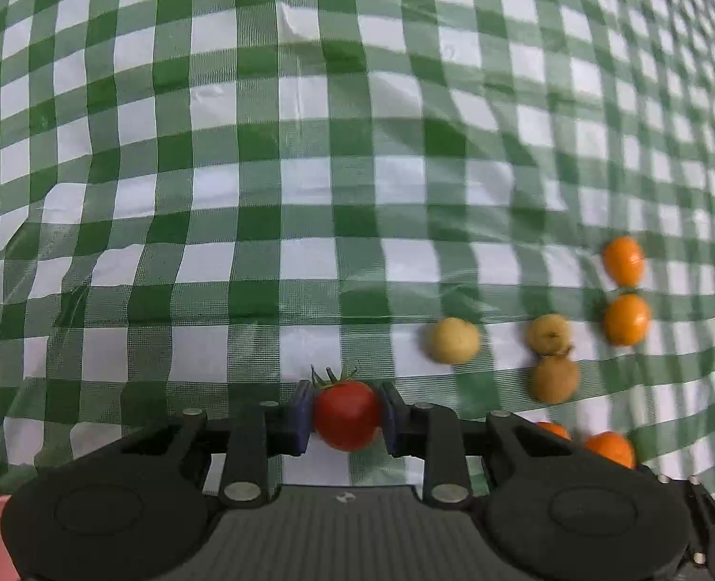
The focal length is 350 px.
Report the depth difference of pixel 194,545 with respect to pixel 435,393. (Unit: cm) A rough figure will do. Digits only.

-14

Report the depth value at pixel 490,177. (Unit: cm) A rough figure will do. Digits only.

22

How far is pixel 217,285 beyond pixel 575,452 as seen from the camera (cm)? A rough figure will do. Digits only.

12

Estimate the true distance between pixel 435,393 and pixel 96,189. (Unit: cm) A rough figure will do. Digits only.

27

